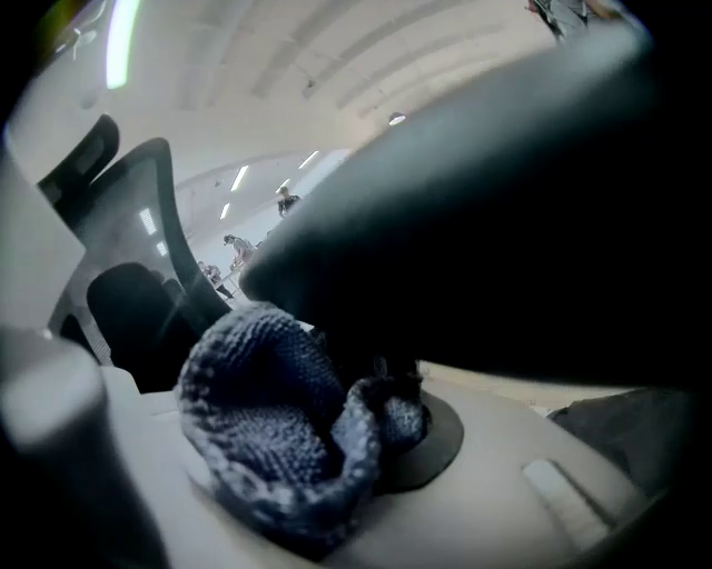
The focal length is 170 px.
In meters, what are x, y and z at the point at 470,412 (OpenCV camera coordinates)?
(0.342, 0.407, 0.383)

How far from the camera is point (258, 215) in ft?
14.767

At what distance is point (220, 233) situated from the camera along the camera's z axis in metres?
3.791

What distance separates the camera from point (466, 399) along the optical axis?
1.412 feet

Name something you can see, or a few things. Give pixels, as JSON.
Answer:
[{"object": "blue knitted cloth", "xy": [278, 428]}]

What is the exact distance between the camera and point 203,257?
11.766 feet

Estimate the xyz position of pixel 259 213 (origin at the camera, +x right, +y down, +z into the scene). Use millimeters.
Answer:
(-3055, -2078, 4522)

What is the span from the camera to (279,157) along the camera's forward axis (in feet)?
8.138

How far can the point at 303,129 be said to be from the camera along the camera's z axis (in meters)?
2.726

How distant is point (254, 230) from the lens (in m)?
4.457

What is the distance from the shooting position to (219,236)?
3.789m

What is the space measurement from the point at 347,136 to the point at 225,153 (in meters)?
3.259
